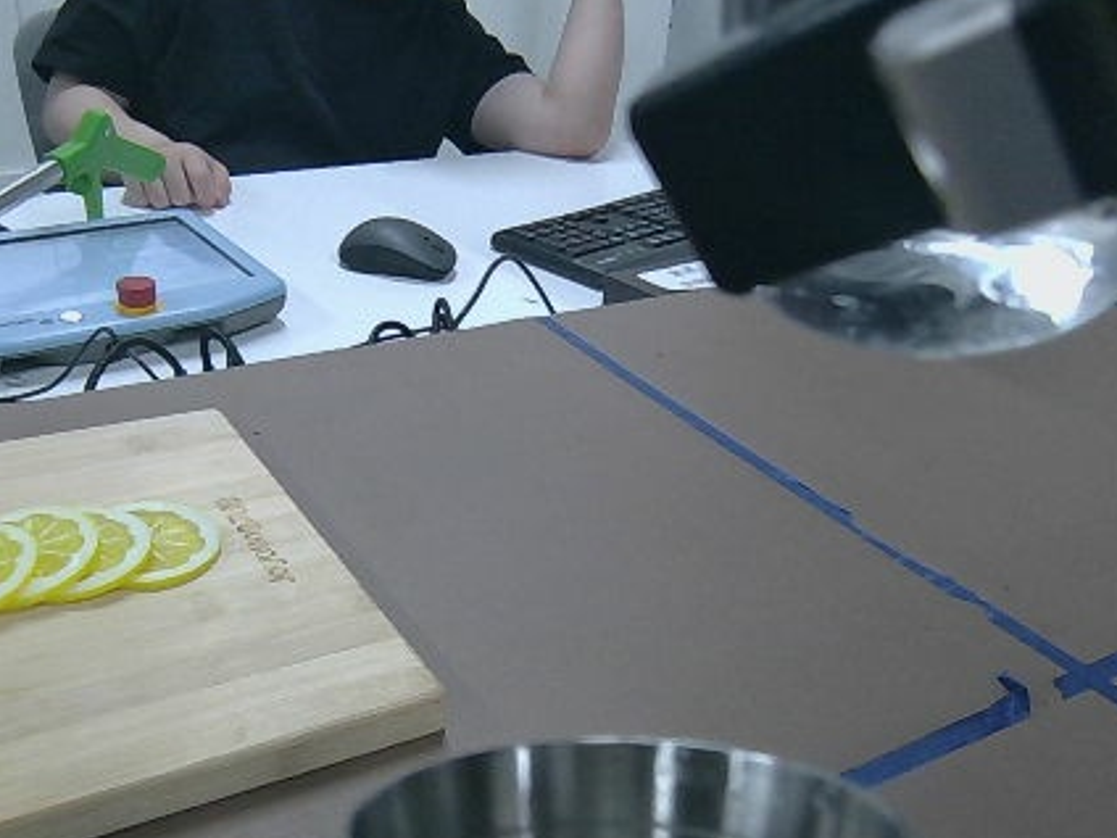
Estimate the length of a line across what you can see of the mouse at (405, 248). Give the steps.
True span ≈ 9.8 cm
Opposite edges: (344, 242), (454, 253)
Span in the image = √((454 − 344)² + (253 − 242)²) = 111 px
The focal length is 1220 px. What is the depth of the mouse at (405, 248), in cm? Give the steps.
Depth = focal length × true span ÷ span in the image = 1220 × 9.8 ÷ 111 = 107.7 cm
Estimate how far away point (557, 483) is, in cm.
58.0
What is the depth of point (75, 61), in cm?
136.9
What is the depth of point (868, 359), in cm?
73.3
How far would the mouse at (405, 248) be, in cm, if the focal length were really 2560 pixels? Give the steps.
Depth = focal length × true span ÷ span in the image = 2560 × 9.8 ÷ 111 = 226.0 cm
